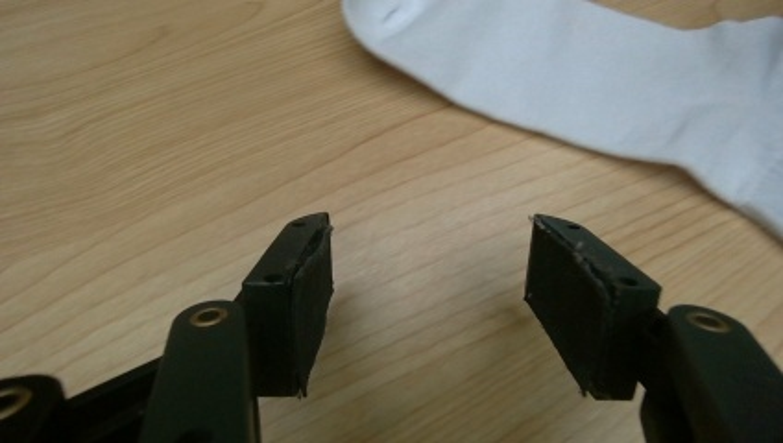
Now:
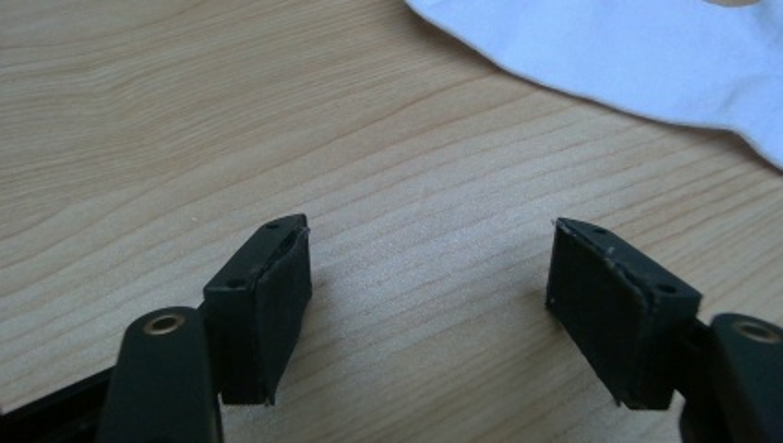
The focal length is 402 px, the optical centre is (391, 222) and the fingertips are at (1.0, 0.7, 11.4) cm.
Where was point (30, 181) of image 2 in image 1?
out of view
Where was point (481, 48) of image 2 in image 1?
[431, 83]
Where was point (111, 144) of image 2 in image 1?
[61, 195]
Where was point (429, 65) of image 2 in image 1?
[381, 101]
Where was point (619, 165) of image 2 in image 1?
[571, 201]
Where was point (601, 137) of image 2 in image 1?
[552, 172]
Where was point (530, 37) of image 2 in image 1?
[483, 69]
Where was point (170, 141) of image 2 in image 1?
[121, 189]
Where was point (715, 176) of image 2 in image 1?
[664, 211]
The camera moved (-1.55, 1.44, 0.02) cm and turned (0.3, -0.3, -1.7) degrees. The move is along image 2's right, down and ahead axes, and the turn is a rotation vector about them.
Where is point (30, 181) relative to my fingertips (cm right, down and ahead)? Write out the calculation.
In image 1: out of view, so can't triangulate
Depth ~ 12.4 cm
Right of the camera ~ -11.3 cm
Down from the camera ~ -1.3 cm
Offset = (right, down, depth) - fingertips = (-11.3, -1.3, 12.4) - (1.0, 0.7, 11.4) = (-12.3, -2.0, 1.0) cm
If I closed now, would that point be between the fingertips? no
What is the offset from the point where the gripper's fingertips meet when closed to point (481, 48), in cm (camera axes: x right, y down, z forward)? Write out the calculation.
In image 1: (431, 83)
Lens distortion: small
Corrected for the turn = (431, 83) rotated by (-0.3, 0.3, 1.7) degrees = (437, 87)
Shift in x = 437 - 481 = -44 px
Pixels from centre = 437 - 391 = 46 px
Depth = (focal length * move right - pixels from centre * move ahead) / shift = (402 * (-1.55) - 46 * 0.02) / (-44) = (-623.1 - 0.92) / (-44) = -624.02 / (-44) = 14.2 cm
Right of the camera = (x - centre x) * depth / focal length = (481 - 391) * 14.2 / 402 = 3.2 cm
Down from the camera = (y - centre y) * depth / focal length = (48 - 222) * 14.2 / 402 = -6.1 cm
Offset = (right, down, depth) - fingertips = (3.2, -6.1, 14.2) - (1.0, 0.7, 11.4) = (2.2, -6.8, 2.8) cm
If I closed now, would that point be between the fingertips? no
